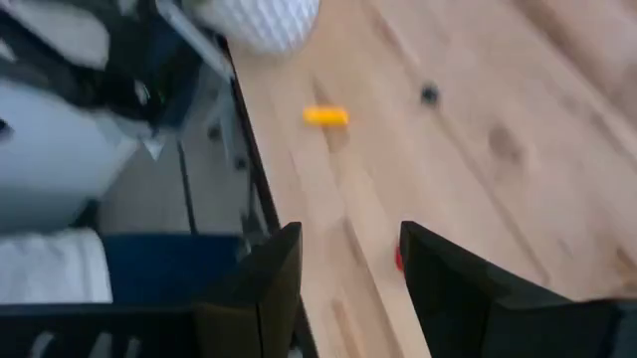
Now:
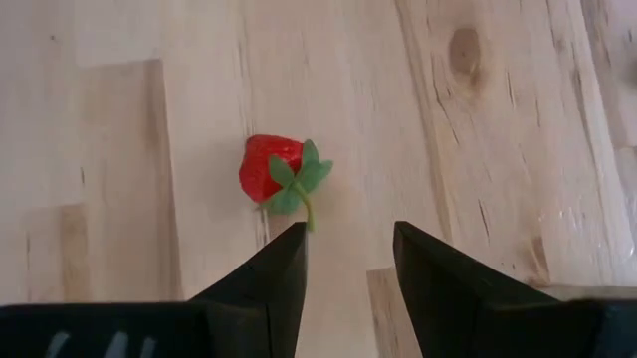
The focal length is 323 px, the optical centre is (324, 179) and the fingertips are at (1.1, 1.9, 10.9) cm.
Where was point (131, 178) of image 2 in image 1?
[355, 283]
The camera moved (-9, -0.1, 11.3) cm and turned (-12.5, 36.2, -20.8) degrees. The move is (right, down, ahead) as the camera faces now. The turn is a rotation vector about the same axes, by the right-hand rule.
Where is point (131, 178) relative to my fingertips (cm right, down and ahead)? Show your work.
Match in image 1: (355, 283)
Lens distortion: small, but the point shifts too little to triangulate reliably
Estimated depth ≈ 15.4 cm
Right of the camera = (x − centre x) × depth ÷ focal length = (131 − 324) × 15.4 ÷ 323 = -9.2 cm
Down from the camera = (y − centre y) × depth ÷ focal length = (178 − 179) × 15.4 ÷ 323 = 0.0 cm
Offset = (right, down, depth) − fingertips = (-9.2, 0.0, 15.4) − (1.1, 1.9, 10.9) = (-10.3, -1.9, 4.5) cm
Between the fingers? no
